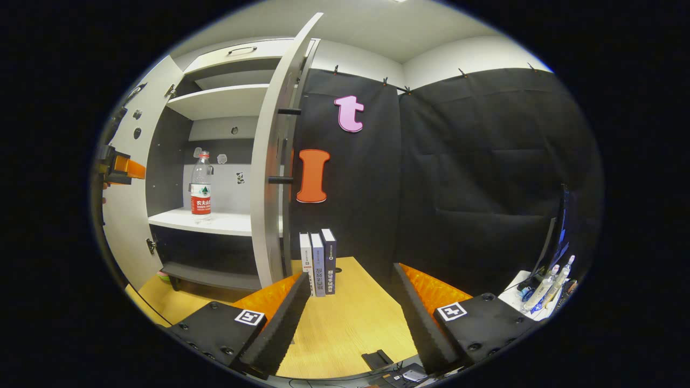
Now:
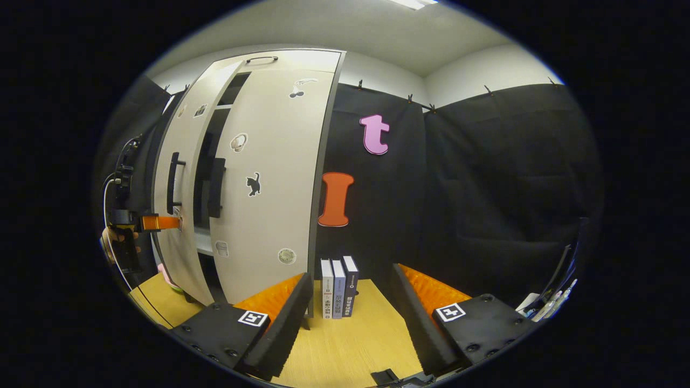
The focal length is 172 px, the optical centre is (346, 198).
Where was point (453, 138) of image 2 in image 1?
[427, 116]
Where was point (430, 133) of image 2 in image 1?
[405, 113]
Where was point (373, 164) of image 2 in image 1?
[348, 141]
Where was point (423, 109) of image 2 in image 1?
[399, 90]
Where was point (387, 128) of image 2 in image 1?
[361, 108]
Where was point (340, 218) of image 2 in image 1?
[318, 194]
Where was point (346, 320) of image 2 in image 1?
[331, 298]
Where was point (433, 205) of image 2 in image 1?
[409, 181]
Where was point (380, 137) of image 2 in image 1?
[355, 116]
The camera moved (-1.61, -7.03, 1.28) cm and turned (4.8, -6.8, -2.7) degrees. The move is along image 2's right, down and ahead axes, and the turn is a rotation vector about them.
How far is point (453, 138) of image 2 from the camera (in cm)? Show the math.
Match in image 1: (427, 116)
Lens distortion: too large to triangulate
Depth ≈ 88.5 cm
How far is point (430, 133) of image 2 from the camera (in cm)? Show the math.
Match in image 1: (405, 113)
Lens distortion: too large to triangulate
Depth ≈ 105.8 cm
